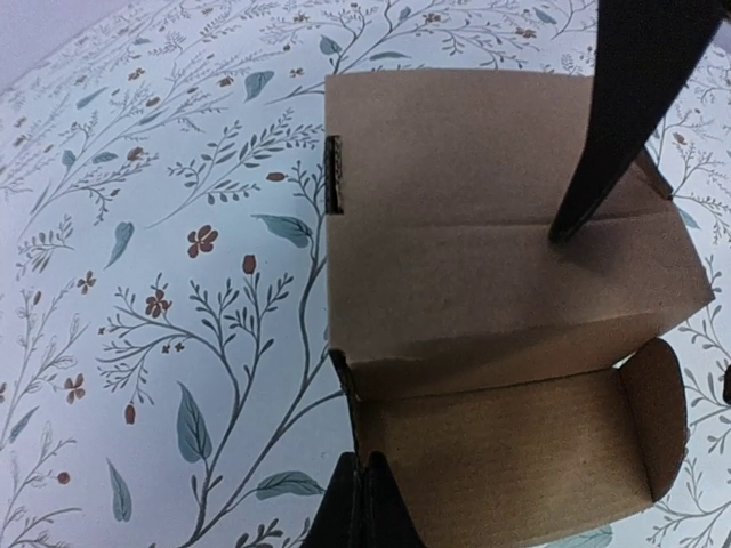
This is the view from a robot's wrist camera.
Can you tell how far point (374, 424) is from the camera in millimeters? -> 120 mm
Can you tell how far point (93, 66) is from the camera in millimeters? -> 278 mm
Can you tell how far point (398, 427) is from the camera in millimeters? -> 119 mm
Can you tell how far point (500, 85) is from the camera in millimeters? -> 121 mm
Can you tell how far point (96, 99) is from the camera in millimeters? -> 246 mm
